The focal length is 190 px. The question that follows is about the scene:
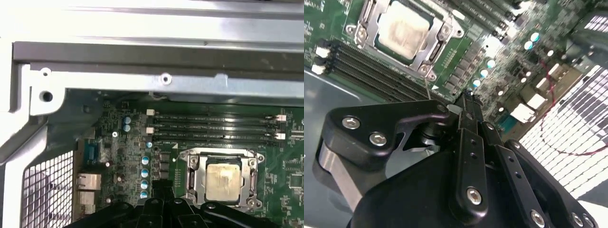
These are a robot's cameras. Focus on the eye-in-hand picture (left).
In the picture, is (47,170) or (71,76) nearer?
(71,76)

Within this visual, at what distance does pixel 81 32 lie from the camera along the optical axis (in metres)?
0.248

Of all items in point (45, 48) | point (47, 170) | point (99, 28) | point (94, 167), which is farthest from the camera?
point (99, 28)

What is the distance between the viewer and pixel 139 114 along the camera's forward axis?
0.226 metres

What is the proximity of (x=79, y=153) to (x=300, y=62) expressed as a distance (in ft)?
0.644

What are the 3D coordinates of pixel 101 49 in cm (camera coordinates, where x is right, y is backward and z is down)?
(-2.0, -7.6, -2.7)

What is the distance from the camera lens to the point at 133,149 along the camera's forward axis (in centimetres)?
22.6

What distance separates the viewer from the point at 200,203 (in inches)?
8.60

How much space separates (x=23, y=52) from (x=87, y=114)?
74 mm

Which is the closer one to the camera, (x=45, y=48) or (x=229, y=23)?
(x=45, y=48)

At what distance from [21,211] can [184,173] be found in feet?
0.554

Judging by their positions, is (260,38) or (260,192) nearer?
(260,192)

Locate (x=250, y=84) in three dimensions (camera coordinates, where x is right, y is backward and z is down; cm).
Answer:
(4.1, -7.7, -1.3)

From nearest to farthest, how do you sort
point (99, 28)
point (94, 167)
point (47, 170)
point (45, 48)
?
1. point (45, 48)
2. point (47, 170)
3. point (94, 167)
4. point (99, 28)

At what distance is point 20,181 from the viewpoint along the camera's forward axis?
0.310 feet

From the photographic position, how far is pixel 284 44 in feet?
0.820

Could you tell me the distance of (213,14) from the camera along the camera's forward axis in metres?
0.249

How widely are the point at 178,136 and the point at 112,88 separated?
0.521 feet

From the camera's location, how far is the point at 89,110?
148 mm

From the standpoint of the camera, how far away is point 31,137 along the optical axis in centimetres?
9.4

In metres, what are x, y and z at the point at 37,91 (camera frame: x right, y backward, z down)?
(-0.048, -0.079, -0.010)

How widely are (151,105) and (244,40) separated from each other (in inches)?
6.10

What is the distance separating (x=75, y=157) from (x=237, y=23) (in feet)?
0.857
